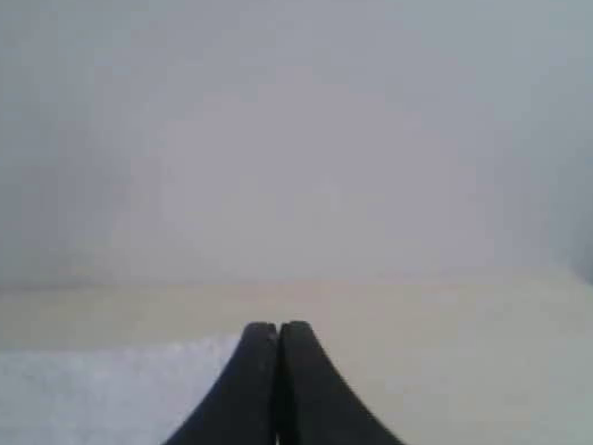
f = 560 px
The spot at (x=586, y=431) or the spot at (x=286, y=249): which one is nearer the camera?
the spot at (x=586, y=431)
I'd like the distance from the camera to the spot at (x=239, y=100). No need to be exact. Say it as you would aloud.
sixty-two centimetres
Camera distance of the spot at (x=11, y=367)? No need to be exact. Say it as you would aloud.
fifty-four centimetres
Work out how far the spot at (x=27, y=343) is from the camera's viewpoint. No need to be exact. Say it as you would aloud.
fifty-eight centimetres
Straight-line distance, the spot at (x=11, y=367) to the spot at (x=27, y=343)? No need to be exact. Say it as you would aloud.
four centimetres
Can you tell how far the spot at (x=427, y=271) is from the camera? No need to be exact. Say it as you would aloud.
seventy-three centimetres
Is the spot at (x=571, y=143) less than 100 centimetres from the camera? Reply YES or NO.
YES
